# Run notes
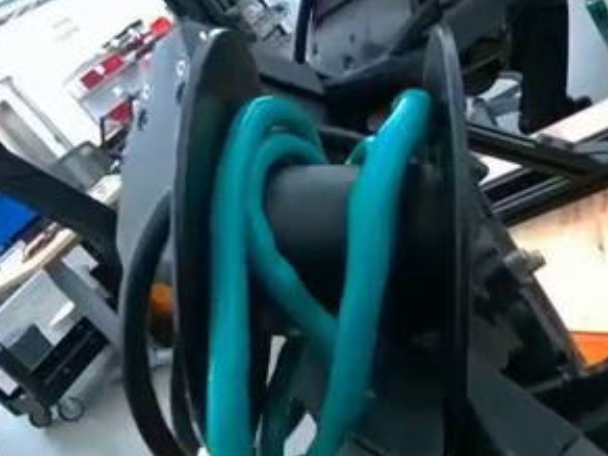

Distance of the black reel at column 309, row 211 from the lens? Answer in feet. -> 0.4 feet
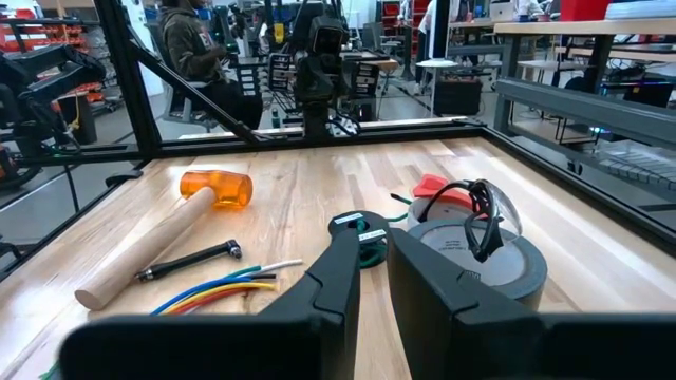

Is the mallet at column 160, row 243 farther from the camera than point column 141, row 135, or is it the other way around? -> point column 141, row 135
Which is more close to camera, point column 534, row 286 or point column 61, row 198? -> point column 534, row 286
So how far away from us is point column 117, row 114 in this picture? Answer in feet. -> 14.7 feet
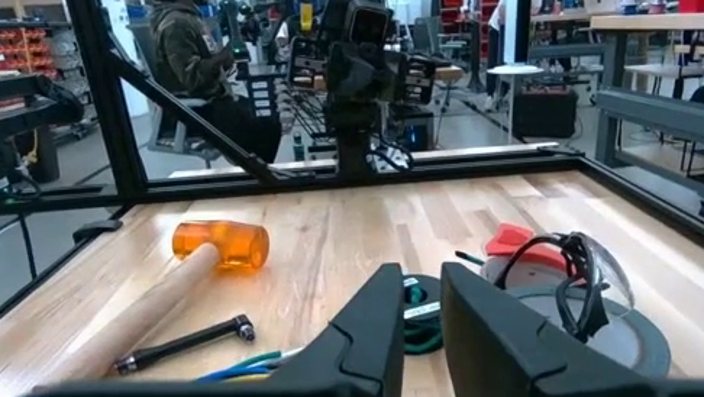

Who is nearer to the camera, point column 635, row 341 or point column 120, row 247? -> point column 635, row 341
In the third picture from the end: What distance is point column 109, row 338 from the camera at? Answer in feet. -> 11.3 feet
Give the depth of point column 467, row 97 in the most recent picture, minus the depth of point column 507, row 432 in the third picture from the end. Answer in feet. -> 17.0 feet
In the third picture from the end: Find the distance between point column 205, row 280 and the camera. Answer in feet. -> 0.3 feet
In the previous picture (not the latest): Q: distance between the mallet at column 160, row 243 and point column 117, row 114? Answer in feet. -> 16.4 feet
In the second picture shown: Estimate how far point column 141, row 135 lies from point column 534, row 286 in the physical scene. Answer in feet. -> 2.4 feet
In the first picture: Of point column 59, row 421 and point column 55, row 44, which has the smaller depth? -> point column 59, row 421
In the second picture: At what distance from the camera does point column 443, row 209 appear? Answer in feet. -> 1.2 feet
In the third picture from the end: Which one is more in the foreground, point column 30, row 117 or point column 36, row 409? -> point column 36, row 409
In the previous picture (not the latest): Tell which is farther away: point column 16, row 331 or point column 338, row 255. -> point column 16, row 331
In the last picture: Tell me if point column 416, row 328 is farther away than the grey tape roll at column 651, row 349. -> yes
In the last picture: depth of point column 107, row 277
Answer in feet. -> 1.7 feet
